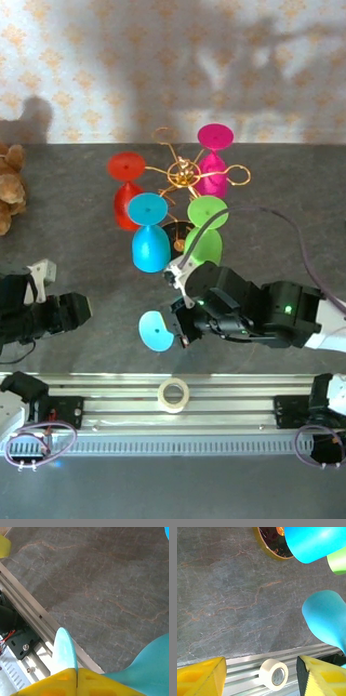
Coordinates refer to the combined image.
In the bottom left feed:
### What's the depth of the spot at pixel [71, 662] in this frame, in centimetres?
around 10.7 centimetres

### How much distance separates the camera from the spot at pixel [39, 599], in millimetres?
around 423 millimetres

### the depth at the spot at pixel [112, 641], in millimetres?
around 335 millimetres

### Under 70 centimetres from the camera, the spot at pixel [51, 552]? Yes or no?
yes

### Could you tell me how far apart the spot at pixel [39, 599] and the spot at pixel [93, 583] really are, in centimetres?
around 13.8 centimetres

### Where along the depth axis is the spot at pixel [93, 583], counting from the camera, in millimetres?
around 381 millimetres

